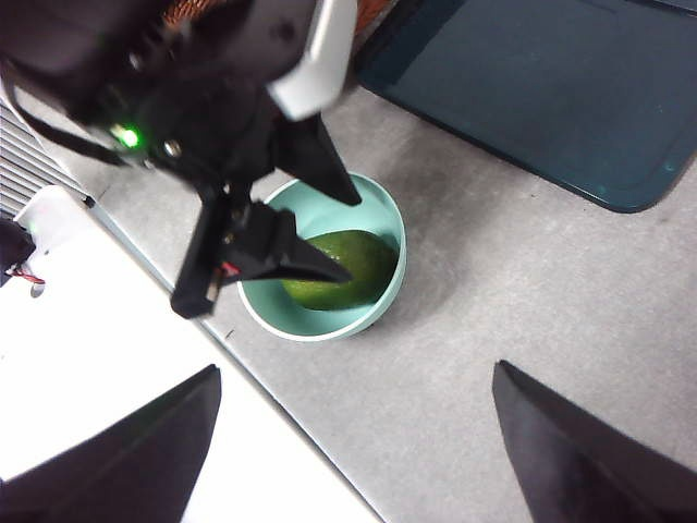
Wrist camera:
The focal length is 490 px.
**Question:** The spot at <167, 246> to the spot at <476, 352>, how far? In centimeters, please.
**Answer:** 28.7 cm

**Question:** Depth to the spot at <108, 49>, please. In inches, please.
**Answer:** 6.1 in

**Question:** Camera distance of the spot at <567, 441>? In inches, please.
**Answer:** 3.4 in

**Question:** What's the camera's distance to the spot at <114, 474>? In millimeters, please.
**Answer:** 78 mm

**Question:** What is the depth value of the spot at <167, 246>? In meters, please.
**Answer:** 0.444 m

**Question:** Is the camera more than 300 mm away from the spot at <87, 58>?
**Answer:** no

